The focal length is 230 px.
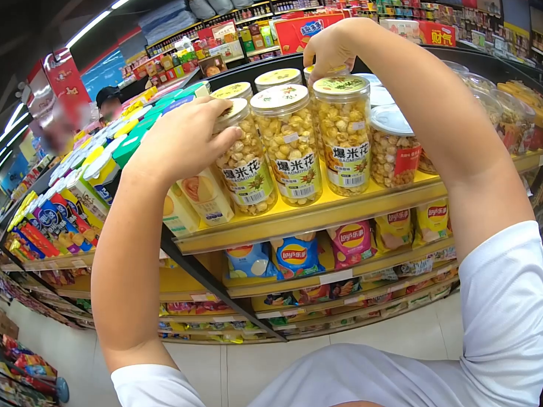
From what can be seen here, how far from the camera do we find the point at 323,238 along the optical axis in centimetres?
65.7

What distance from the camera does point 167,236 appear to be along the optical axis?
1.425 ft

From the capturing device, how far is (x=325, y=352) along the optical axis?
406mm

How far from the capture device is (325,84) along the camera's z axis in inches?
11.58

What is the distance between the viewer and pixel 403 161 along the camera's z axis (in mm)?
335

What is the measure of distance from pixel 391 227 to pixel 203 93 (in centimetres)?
56.3

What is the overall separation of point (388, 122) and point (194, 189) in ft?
1.14

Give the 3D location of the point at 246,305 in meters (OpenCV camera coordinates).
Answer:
(-0.103, 0.420, 0.876)

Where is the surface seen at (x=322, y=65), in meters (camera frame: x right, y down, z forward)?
(0.076, -0.209, 0.294)

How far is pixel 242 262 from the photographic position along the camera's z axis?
1.993 feet

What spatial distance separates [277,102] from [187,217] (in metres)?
0.27

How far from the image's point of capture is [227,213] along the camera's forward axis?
0.42 m

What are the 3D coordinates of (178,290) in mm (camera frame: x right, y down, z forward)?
(-346, 323, 758)

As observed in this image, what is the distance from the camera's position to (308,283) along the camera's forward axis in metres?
0.62

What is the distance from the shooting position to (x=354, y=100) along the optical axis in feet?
0.95
